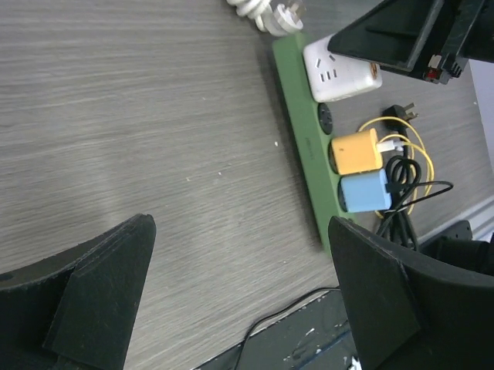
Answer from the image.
- Which side of centre would the pale-blue cube at (364, 190) appear on in a copy of this photo wrongly mirrored left-to-right twice, left or right?
- Right
- If the yellow cube at (355, 152) were pushed a little toward the left edge of the frame, would it get farther from the centre?
- No
- If the hand sits mid-frame, which side of it, right or left, has less room to spare because of the yellow cube at (355, 152)?
- Right
